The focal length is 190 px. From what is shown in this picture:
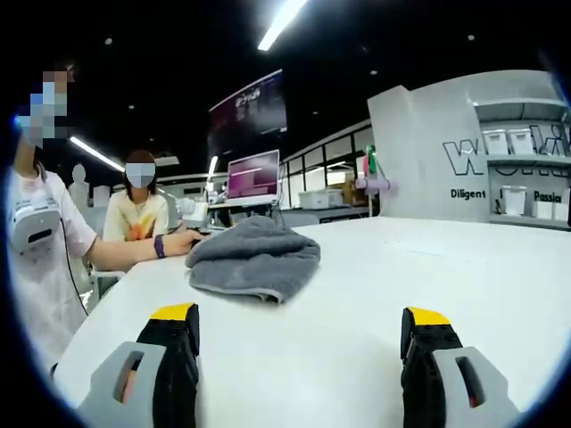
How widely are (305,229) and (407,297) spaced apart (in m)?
0.597

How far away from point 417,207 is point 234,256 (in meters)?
2.695

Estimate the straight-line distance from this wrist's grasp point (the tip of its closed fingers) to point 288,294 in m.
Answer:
0.087

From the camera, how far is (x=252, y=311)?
7.35 inches

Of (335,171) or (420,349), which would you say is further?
(335,171)

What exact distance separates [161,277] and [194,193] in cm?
623.5

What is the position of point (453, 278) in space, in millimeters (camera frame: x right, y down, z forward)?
(229, 80, 195)

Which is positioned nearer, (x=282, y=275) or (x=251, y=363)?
(x=251, y=363)

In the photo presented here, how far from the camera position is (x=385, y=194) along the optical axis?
2.592m

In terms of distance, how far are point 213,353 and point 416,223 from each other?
84.8 cm

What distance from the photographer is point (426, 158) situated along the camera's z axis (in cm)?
204.9

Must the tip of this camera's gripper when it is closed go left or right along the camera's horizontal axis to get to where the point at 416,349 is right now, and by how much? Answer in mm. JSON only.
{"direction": "right", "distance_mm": 45}

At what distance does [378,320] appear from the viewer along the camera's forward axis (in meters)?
0.151

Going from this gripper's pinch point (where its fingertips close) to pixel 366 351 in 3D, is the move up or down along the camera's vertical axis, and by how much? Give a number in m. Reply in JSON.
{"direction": "down", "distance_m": 0.042}

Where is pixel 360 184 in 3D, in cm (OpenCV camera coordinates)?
(82.5, -51.1, 228.8)

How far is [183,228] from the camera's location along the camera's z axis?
44.4 cm

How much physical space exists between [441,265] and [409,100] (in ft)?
9.799

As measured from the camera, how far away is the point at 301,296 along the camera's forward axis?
8.55 inches

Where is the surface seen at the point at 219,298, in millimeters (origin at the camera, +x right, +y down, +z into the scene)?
(-99, 95, 215)

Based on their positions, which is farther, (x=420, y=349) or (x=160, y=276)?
(x=160, y=276)

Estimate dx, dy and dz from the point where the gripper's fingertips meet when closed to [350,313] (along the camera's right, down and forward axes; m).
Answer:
(0.043, 0.036, 0.044)

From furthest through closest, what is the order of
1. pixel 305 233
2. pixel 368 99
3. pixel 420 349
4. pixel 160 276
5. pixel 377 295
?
pixel 368 99 > pixel 305 233 > pixel 160 276 > pixel 377 295 > pixel 420 349

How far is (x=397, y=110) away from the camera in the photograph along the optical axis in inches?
86.40

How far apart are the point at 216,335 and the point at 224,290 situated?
7.8 cm

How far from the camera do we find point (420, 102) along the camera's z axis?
188.8 cm

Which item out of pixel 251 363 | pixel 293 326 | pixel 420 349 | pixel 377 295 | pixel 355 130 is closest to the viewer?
pixel 420 349

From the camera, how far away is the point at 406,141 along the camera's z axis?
222.2 centimetres
